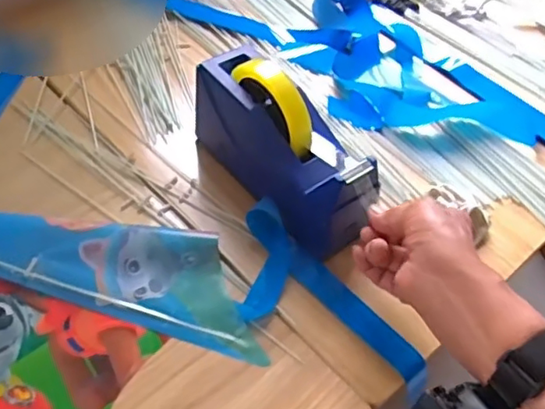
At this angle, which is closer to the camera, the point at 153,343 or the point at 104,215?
the point at 153,343

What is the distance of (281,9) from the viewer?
0.796m

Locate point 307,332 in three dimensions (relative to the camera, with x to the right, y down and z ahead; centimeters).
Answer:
(3.0, 10.7, 50.4)

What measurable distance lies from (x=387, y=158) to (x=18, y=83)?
41.5 cm

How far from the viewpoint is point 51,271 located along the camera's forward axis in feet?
1.699

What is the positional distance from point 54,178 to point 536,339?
0.453 meters

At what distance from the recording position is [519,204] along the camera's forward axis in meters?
0.608

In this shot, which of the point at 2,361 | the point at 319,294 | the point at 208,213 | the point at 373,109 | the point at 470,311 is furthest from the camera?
the point at 373,109

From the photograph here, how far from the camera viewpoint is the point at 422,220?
427 millimetres

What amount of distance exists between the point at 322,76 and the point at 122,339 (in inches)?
15.19

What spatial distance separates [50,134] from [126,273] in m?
0.202

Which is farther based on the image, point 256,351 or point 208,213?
point 208,213

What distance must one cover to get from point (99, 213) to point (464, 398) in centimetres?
37.0

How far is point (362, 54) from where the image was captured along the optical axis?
72.6 centimetres

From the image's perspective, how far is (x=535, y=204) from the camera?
60.6 centimetres

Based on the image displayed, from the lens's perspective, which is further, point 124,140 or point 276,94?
point 124,140

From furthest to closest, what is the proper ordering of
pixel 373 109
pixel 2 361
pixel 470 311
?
1. pixel 373 109
2. pixel 2 361
3. pixel 470 311

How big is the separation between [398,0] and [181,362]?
574 mm

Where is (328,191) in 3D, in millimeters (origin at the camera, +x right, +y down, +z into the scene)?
(46, -11, 495)

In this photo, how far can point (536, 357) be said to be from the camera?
342 mm

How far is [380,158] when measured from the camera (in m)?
0.632

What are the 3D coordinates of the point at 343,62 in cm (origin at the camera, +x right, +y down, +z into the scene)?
(8.5, -17.1, 72.0)

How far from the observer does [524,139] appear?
25.96 inches
